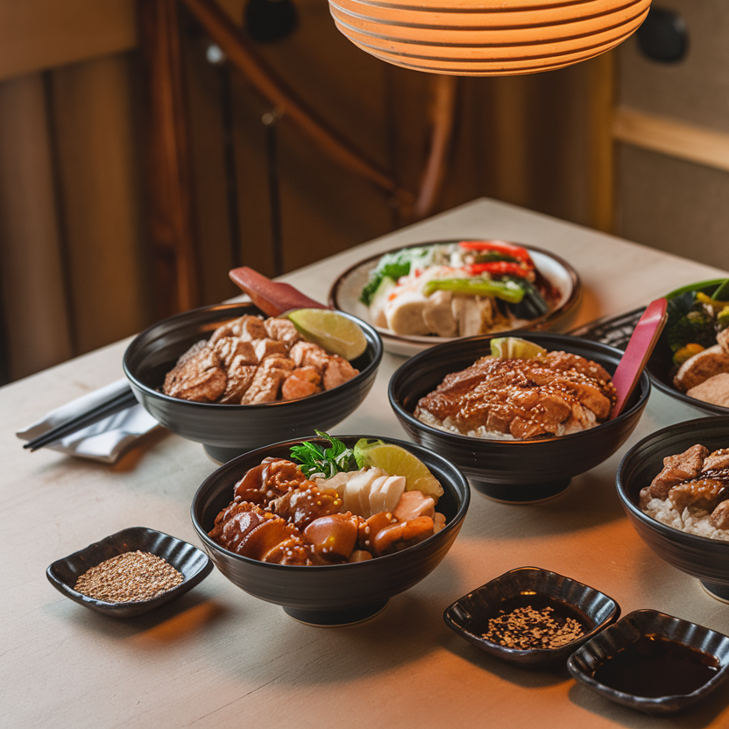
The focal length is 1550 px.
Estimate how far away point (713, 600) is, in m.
0.825
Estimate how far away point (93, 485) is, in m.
0.938
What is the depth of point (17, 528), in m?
0.895
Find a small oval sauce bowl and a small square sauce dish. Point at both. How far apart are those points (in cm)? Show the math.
Small oval sauce bowl: pixel (656, 662), depth ≈ 77.1 cm
Small square sauce dish: pixel (532, 618), depth ≈ 80.3 cm
Gap in the image plane ≈ 6.5 cm
Depth gap = 80.3 − 77.1 = 3.2 cm
Distance = √(gap in the image plane² + depth gap²) = √(6.5² + 3.2²) = 7.2 cm
